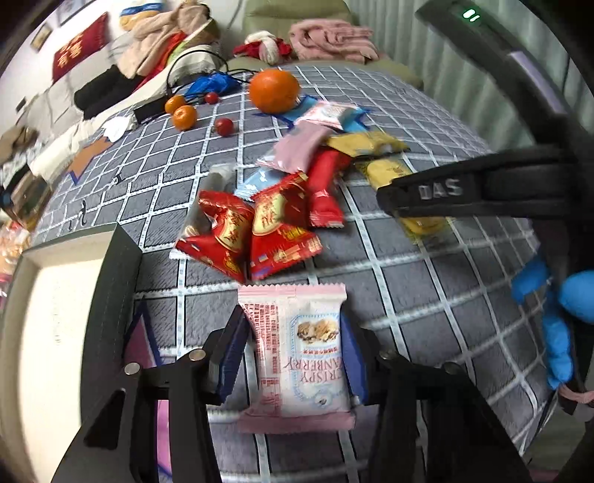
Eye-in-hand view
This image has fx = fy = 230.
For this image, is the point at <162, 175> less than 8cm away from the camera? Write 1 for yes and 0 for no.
0
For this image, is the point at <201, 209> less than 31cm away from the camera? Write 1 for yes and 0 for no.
1
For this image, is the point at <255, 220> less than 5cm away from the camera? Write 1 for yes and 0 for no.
0
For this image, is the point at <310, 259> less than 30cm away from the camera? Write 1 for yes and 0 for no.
1
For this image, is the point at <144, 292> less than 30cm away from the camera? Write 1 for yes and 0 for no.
1
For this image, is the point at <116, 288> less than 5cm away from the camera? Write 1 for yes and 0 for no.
0
